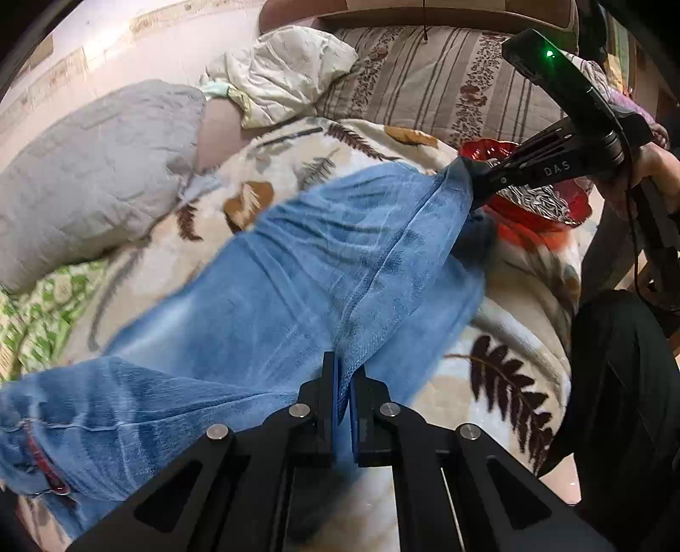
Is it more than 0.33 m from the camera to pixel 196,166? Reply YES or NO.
YES
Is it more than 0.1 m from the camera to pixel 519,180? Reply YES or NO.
YES
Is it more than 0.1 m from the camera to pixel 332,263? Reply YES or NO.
YES
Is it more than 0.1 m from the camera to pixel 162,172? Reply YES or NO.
YES
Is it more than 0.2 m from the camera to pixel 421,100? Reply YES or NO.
YES
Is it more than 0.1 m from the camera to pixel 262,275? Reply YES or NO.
YES
